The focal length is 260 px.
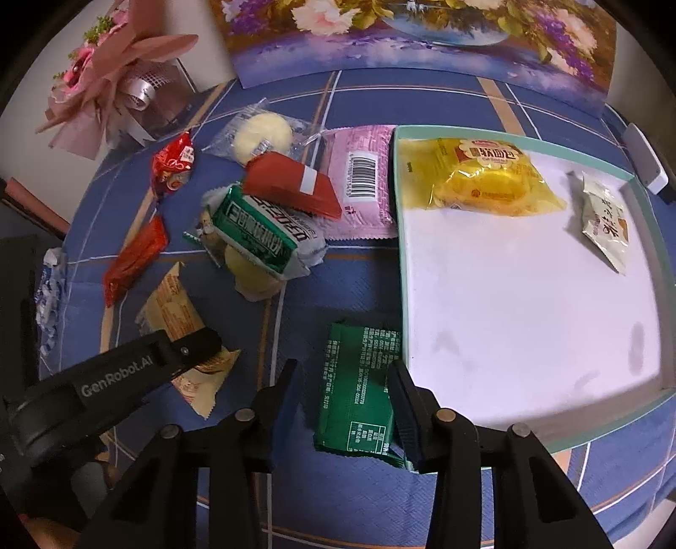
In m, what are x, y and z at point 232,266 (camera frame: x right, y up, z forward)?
(-0.068, 0.019, 0.151)

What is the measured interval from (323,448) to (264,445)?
71 millimetres

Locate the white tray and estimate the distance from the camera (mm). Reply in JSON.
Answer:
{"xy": [507, 295], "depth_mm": 144}

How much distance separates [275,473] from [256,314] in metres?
0.112

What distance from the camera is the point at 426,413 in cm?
7.8

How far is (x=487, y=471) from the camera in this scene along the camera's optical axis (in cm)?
11.8

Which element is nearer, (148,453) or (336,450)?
(148,453)

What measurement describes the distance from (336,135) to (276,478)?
0.811 ft

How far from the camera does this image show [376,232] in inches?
6.12

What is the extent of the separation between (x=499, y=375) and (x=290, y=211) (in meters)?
0.163

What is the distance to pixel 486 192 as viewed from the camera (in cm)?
13.4

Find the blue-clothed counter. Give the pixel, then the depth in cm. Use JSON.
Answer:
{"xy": [444, 101], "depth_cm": 21.0}

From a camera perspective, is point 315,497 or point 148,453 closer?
point 148,453

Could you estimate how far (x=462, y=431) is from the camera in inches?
2.60

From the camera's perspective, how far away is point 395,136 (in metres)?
0.163

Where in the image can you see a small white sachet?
[604,220]

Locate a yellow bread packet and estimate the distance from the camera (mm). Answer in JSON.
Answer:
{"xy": [485, 178], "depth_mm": 127}

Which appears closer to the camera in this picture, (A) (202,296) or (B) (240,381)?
(B) (240,381)

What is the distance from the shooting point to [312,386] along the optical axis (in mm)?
155

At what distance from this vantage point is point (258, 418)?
0.074 meters

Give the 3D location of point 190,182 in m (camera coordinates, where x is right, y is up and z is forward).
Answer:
(-0.172, 0.130, 0.238)

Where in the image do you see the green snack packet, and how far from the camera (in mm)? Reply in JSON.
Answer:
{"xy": [359, 380], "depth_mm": 126}
